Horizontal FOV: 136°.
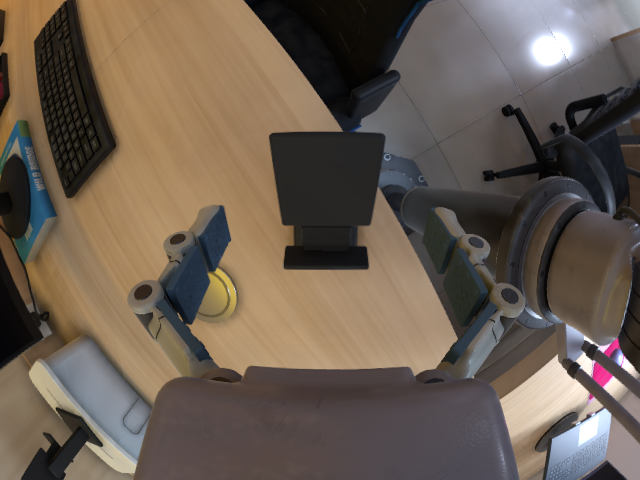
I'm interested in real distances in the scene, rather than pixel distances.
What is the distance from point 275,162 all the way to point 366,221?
0.082 meters

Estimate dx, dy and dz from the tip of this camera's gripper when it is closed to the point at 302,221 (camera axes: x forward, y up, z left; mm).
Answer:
(64, 5, 17)

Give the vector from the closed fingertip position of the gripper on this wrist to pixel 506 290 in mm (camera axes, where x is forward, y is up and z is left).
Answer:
(-58, -28, -65)

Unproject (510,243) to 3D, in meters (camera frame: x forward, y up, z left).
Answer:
(0.203, -0.003, -0.172)

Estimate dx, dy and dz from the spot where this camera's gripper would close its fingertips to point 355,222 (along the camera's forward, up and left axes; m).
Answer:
(0.064, 0.004, -0.023)

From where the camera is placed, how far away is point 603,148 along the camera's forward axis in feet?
1.806

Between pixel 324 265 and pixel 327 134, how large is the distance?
0.110 m

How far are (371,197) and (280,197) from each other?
6.3 centimetres

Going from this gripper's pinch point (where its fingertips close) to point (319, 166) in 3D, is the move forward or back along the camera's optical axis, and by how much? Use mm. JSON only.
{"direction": "forward", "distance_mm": 25}

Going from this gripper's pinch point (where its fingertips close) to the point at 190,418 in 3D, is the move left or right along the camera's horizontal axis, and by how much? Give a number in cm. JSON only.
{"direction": "left", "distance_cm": 2.8}

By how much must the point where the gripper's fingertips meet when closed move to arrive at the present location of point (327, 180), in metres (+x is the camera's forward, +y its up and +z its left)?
(0.034, 0.030, -0.001)

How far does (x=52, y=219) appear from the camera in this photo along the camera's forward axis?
1.038ft

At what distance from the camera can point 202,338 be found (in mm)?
362

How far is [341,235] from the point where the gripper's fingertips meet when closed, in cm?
7.8

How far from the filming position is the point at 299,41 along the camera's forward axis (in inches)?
20.37

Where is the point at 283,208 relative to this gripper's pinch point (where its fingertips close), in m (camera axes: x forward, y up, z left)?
(0.054, 0.013, 0.030)

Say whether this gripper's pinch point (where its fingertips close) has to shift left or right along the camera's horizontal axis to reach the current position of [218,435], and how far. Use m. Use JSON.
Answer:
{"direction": "left", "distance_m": 0.022}

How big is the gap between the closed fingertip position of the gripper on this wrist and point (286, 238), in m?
0.193

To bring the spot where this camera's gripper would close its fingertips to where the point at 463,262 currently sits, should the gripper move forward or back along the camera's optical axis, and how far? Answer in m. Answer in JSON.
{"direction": "back", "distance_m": 0.042}

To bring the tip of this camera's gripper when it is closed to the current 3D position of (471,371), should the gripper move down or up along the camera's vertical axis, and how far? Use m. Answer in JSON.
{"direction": "down", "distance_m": 0.049}
